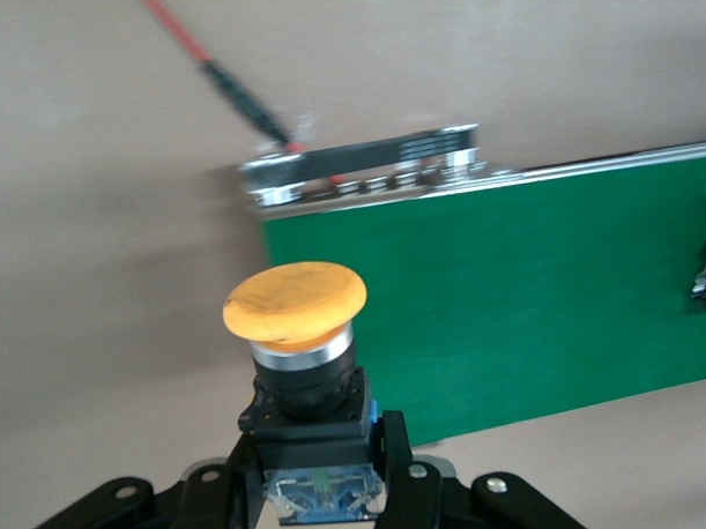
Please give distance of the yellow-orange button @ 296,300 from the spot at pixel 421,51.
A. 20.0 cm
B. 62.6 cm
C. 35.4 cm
A. 20.0 cm
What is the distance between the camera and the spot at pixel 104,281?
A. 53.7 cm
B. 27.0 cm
B. 27.0 cm
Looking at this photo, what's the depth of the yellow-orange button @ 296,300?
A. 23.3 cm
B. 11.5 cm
B. 11.5 cm
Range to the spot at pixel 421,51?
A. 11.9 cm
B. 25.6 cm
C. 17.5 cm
B. 25.6 cm
